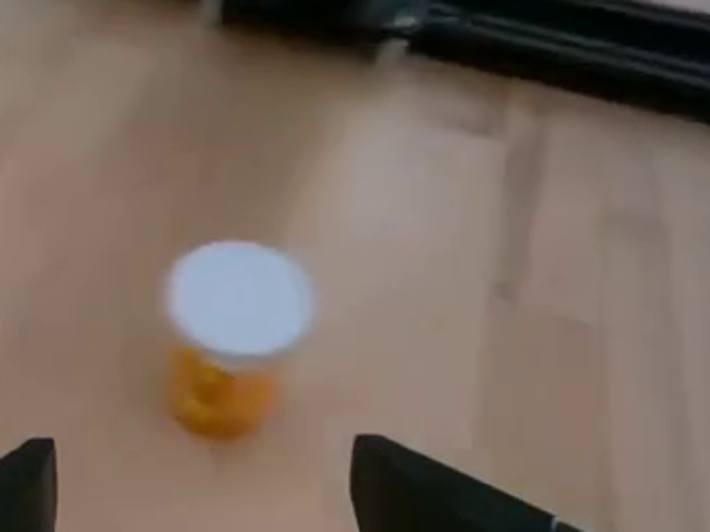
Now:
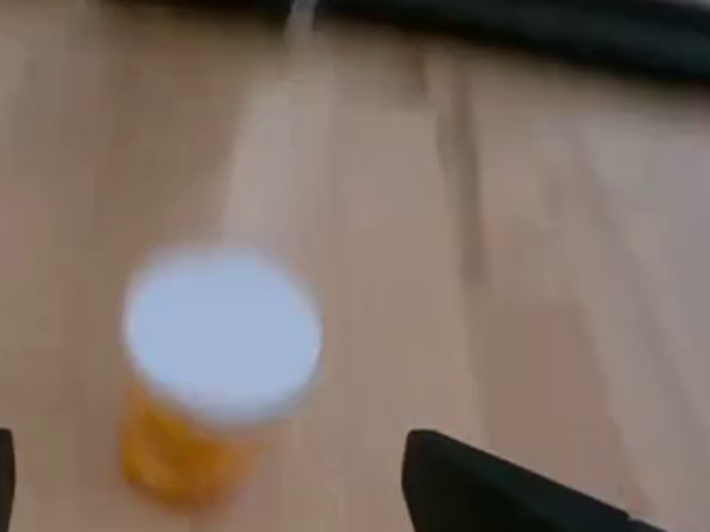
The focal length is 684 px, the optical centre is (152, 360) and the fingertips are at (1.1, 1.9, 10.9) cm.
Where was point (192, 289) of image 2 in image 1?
[218, 271]
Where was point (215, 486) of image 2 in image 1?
[231, 425]
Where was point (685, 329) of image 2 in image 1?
[705, 357]
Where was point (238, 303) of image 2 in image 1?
[250, 284]
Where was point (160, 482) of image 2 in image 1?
[192, 417]
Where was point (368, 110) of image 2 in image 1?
[440, 138]
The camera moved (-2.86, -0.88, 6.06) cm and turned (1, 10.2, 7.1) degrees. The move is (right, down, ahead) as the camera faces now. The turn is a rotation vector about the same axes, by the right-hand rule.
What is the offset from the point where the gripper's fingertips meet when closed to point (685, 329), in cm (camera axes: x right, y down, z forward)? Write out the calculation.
Match in image 1: (705, 357)
Lens distortion: small
Corrected for the turn = (705, 357) rotated by (-1, -10.2, -7.1) degrees = (524, 315)
Parallax in x = 524 - 685 = -161 px
Pixels from centre = 524 - 152 = 372 px
Depth = (focal length · move right - pixels from centre · move ahead) / parallax = (684 · (-2.86) - 372 · 6.06) / (-161) = (-1956.24 - 2254.32) / (-161) = -4210.56 / (-161) = 26.2 cm
Right of the camera ≈ 20.7 cm
Down from the camera ≈ -1.2 cm
From the fingertips = (right, down, depth) - fingertips = (20.7, -1.2, 26.2) - (1.1, 1.9, 10.9) = (19.6, -3.1, 15.3) cm
Would the fingertips close on that exact spot? no
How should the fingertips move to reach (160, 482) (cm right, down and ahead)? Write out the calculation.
Match in image 1: (192, 417)
Lens distortion: small
Corrected for the turn = (192, 417) rotated by (-1, -10.2, -7.1) degrees = (78, 431)
Parallax in x = 78 - 160 = -82 px
Pixels from centre = 78 - 152 = -74 px
Depth = (focal length · move right - pixels from centre · move ahead) / parallax = (684 · (-2.86) - (-74) · 6.06) / (-82) = (-1956.24 - (-448.44)) / (-82) = -1507.8 / (-82) = 18.4 cm
Right of the camera = (x - centre x) · depth / focal length = (160 - 152) · 18.4 / 684 = 0.2 cm
Down from the camera = (y - centre y) · depth / focal length = (482 - 360) · 18.4 / 684 = 3.3 cm
From the fingertips = (right, down, depth) - fingertips = (0.2, 3.3, 18.4) - (1.1, 1.9, 10.9) = (-0.9, 1.4, 7.5) cm
Would the fingertips close on that exact spot? no
